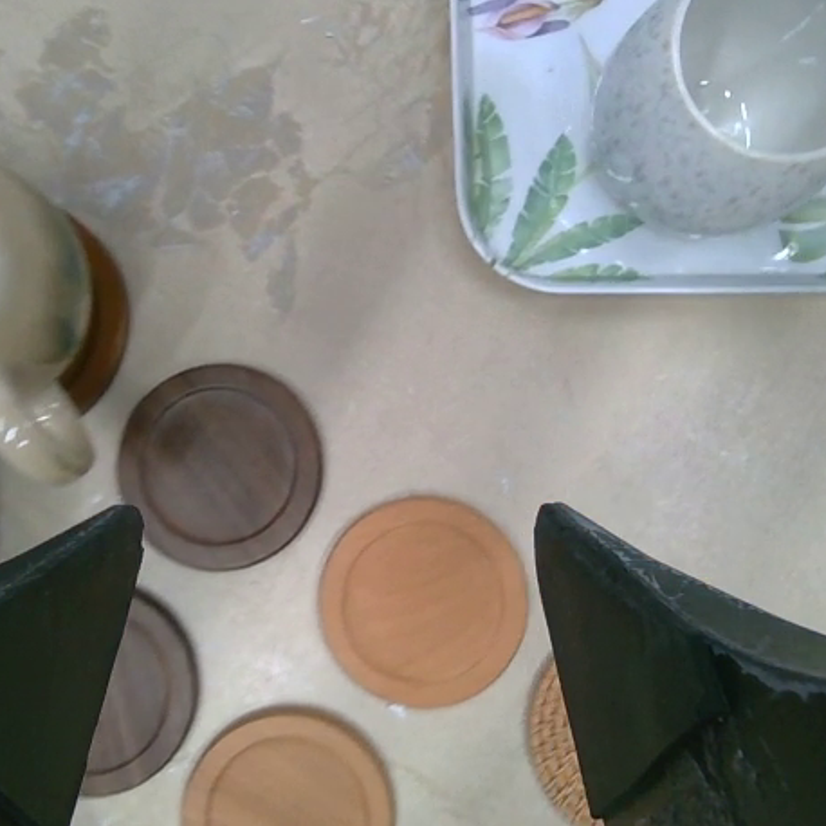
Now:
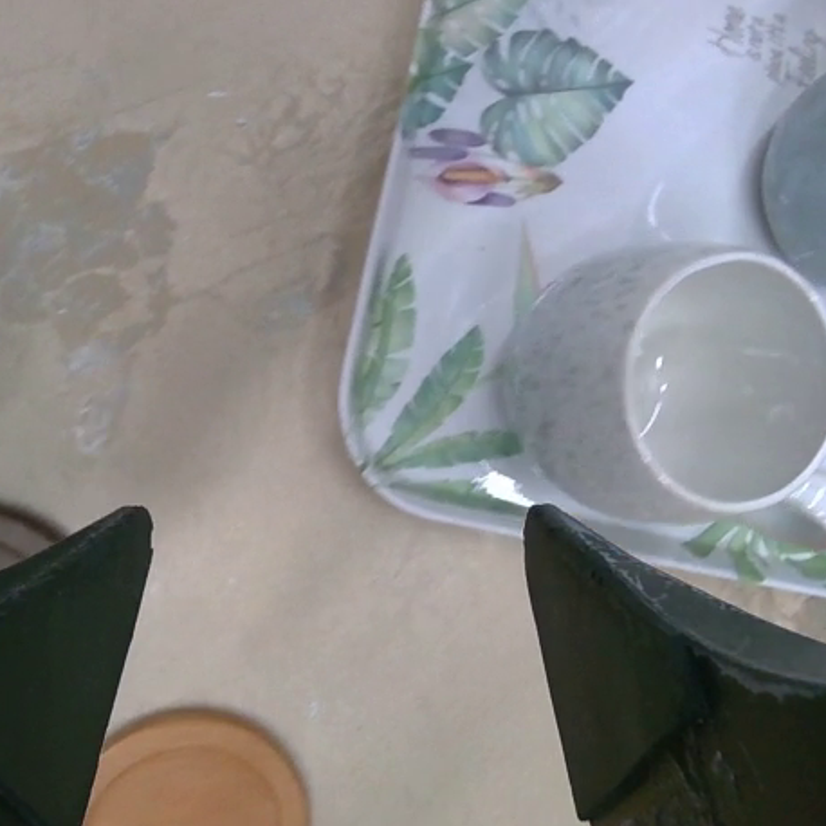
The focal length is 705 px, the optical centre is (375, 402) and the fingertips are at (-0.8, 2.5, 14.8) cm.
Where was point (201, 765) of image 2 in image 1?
[424, 536]
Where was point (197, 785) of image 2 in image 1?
[426, 552]
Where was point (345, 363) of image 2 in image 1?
[458, 192]
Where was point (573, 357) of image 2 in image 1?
[635, 99]
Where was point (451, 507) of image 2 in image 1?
[582, 283]
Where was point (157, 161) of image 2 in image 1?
[275, 83]
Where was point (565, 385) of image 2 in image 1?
[637, 124]
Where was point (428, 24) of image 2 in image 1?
out of view
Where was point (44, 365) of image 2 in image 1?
[231, 255]
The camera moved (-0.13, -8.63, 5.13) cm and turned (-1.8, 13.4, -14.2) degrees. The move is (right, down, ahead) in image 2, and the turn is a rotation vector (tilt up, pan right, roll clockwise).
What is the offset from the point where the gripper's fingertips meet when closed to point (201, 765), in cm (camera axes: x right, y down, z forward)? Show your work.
Match in image 1: (424, 536)
Lens distortion: small
With the camera's turn undone = (424, 536) rotated by (1.8, -13.4, 14.2) degrees = (228, 503)
Shift in y = 503 - 765 = -262 px
Pixels from centre = 503 - 402 = 101 px
Depth = (focal length * move down - pixels from centre * move ahead) / shift = (705 * (-8.63) - 101 * 5.13) / (-262) = (-6084.15 - 518.13) / (-262) = -6602.28 / (-262) = 25.2 cm
Right of the camera = (x - centre x) * depth / focal length = (201 - 375) * 25.2 / 705 = -6.2 cm
Down from the camera = (y - centre y) * depth / focal length = (765 - 402) * 25.2 / 705 = 13.0 cm
From the fingertips = (right, down, depth) - fingertips = (-6.2, 13.0, 25.2) - (-0.8, 2.5, 14.8) = (-5.4, 10.5, 10.4) cm
Between the fingers? no
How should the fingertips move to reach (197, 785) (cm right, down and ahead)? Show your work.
Match in image 1: (426, 552)
Lens distortion: small
With the camera's turn undone = (426, 552) rotated by (1.8, -13.4, 14.2) degrees = (226, 519)
Shift in y = 519 - 785 = -266 px
Pixels from centre = 519 - 402 = 117 px
Depth = (focal length * move down - pixels from centre * move ahead) / shift = (705 * (-8.63) - 117 * 5.13) / (-266) = (-6084.15 - 600.21) / (-266) = -6684.36 / (-266) = 25.1 cm
Right of the camera ≈ -6.4 cm
Down from the camera ≈ 13.8 cm
From the fingertips = (right, down, depth) - fingertips = (-6.4, 13.8, 25.1) - (-0.8, 2.5, 14.8) = (-5.6, 11.3, 10.3) cm
Between the fingers? no
